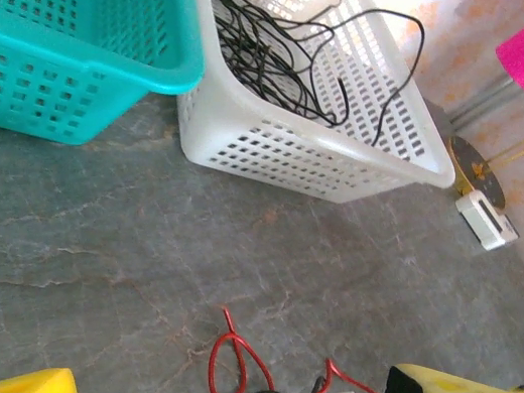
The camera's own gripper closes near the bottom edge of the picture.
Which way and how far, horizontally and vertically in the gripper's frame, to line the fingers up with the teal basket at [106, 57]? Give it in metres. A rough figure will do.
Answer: 0.06 metres to the left; 0.07 metres up
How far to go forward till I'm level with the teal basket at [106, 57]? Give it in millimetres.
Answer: 125 millimetres
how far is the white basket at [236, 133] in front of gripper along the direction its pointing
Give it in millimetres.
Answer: 206 millimetres
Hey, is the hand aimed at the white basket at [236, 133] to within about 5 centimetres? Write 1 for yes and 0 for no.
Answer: 1
